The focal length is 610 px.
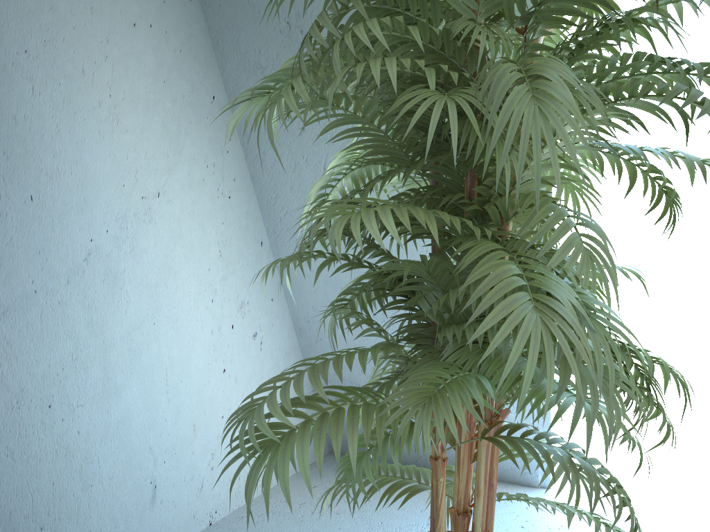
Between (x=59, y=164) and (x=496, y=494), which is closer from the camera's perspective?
(x=496, y=494)

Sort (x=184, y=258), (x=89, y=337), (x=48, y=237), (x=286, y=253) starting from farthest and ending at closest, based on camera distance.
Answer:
(x=286, y=253), (x=184, y=258), (x=89, y=337), (x=48, y=237)

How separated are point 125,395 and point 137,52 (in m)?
1.00

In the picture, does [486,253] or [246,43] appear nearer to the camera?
[486,253]

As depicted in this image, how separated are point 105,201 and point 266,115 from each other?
73 cm

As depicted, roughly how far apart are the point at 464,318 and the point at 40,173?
1087 mm

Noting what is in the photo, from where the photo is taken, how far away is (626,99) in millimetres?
1026

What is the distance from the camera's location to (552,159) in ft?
2.18

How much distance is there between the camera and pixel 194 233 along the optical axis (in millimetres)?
2071

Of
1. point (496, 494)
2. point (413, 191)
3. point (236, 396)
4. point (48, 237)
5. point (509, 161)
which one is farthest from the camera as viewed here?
point (236, 396)

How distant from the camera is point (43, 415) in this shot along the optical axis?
1528 millimetres

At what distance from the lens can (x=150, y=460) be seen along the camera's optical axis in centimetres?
191

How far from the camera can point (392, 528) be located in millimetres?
2302

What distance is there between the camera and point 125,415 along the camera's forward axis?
1.80 m

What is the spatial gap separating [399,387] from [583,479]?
816 millimetres

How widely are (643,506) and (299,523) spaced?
5.01 ft

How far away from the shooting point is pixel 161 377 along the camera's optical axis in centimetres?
194

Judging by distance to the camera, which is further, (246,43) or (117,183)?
(246,43)

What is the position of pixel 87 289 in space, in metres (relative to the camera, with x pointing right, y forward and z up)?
(-0.71, 1.64, -0.06)

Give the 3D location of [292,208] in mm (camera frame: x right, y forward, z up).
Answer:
(-243, 2409, 224)

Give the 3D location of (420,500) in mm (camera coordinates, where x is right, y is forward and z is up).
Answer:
(279, 2618, -999)

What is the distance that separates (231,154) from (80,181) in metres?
0.73

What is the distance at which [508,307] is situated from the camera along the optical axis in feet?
2.31
